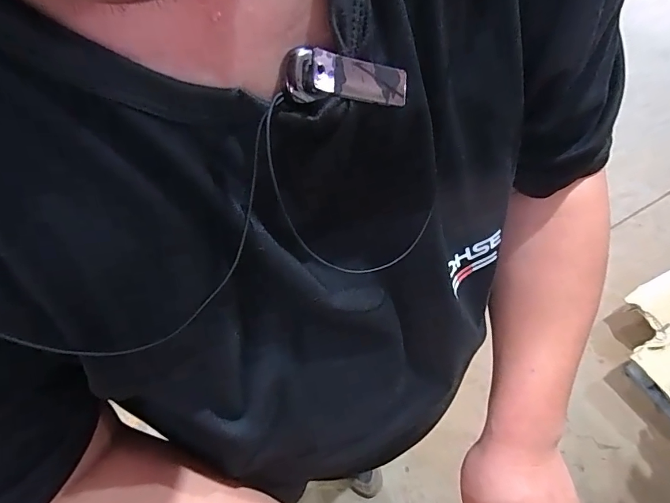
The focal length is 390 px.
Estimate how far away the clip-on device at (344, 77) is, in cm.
17.6
